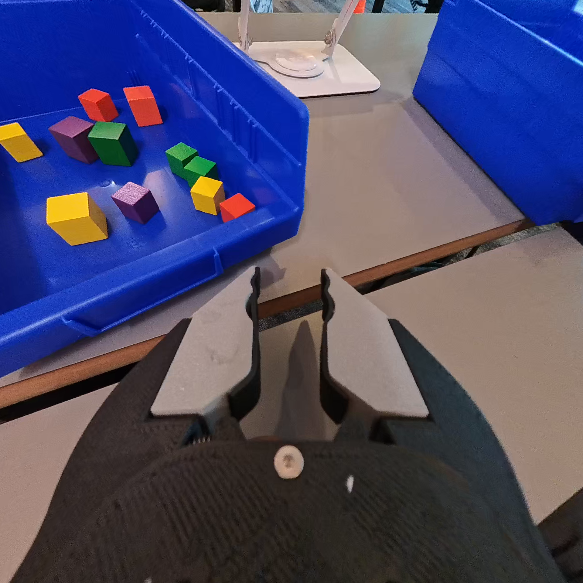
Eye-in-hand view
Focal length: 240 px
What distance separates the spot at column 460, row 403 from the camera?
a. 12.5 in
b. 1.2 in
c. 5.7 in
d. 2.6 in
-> d.
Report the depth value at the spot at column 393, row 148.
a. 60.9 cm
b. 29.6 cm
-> b.
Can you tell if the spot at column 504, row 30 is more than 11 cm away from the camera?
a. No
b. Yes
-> b.
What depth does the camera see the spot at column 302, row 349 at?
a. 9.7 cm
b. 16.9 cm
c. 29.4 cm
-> b.
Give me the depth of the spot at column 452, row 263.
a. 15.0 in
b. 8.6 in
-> b.
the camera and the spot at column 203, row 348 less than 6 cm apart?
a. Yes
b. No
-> b.
